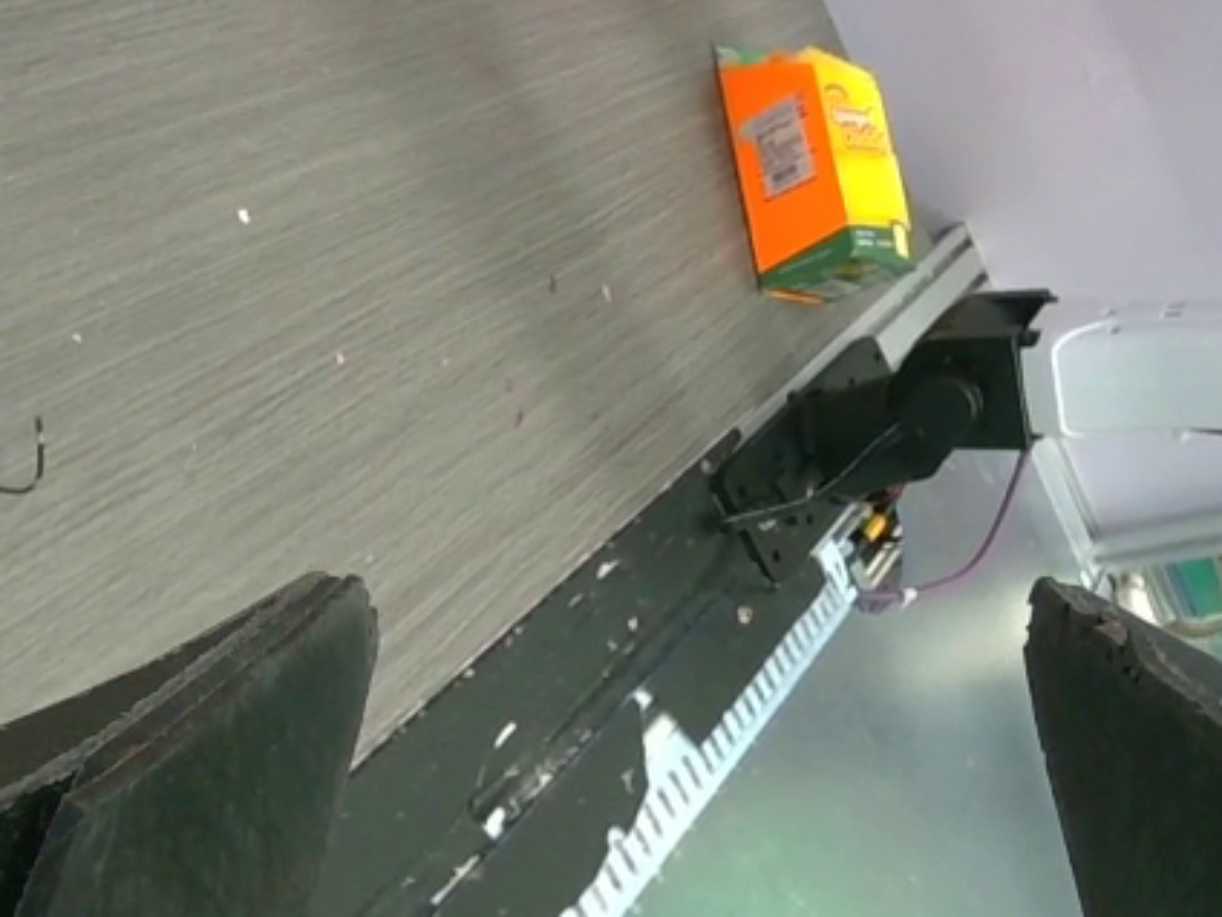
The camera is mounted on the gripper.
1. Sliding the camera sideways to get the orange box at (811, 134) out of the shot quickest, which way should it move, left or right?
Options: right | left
left
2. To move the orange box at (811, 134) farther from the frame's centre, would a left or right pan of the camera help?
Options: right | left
left
